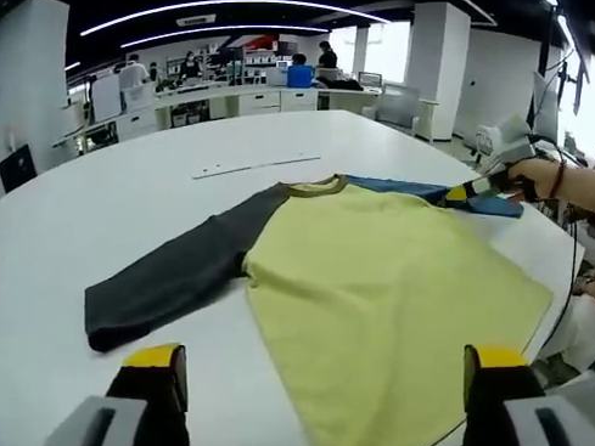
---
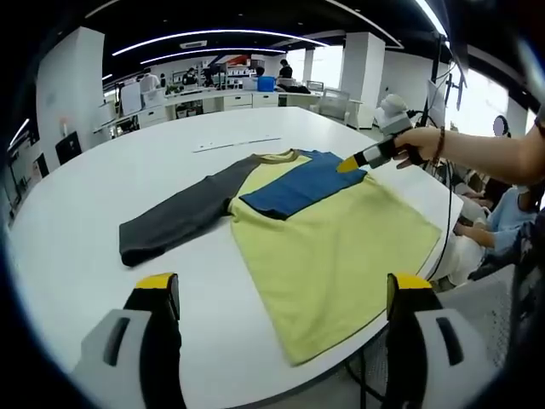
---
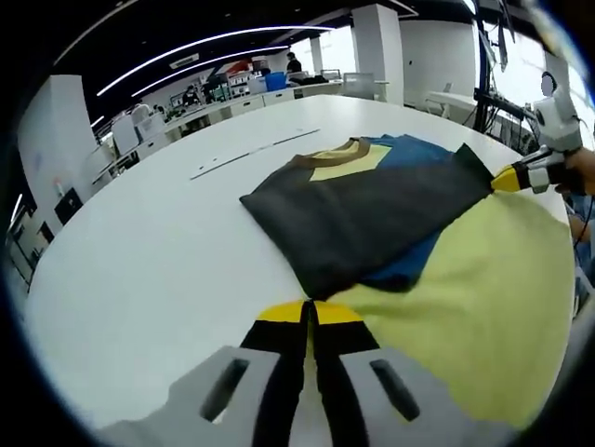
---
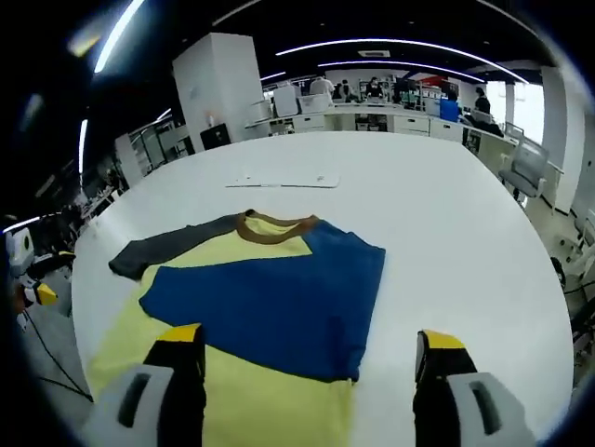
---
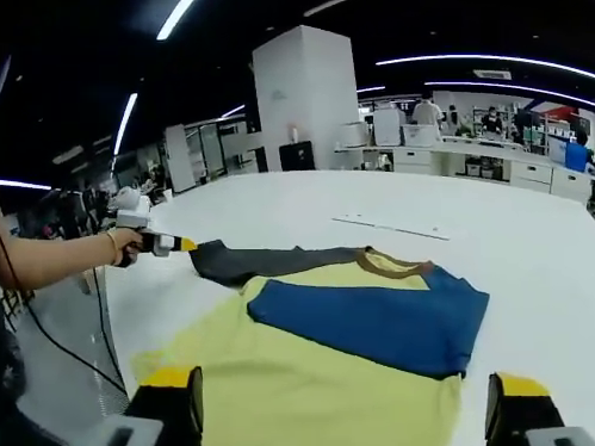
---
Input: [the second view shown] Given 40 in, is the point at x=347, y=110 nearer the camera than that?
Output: No.
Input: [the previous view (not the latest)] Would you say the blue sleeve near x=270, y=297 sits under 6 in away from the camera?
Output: No.
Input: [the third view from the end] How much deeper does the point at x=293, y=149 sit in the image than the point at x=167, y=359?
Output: I'd say 9.5 in.
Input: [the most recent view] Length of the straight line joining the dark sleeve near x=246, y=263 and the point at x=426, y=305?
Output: It's about 13.3 in.
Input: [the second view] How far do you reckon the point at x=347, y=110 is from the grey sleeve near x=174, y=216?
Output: Close to 114.5 in.
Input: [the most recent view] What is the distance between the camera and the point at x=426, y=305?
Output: It's 11.0 in away.
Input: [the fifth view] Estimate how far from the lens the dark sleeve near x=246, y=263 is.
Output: Depth: 19.2 in.
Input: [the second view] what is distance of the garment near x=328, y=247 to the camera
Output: It's roughly 9.7 in from the lens.
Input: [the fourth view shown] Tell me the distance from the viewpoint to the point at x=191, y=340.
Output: 3.1 in from the camera.
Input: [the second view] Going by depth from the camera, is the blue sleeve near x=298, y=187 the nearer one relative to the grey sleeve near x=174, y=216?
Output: No.
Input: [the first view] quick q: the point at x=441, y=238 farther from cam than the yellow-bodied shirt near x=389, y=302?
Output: Yes.
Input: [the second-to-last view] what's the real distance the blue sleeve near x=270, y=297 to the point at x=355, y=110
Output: My estimate is 94.7 in.
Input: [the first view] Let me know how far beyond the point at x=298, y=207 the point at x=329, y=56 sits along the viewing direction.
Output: by 135.6 in
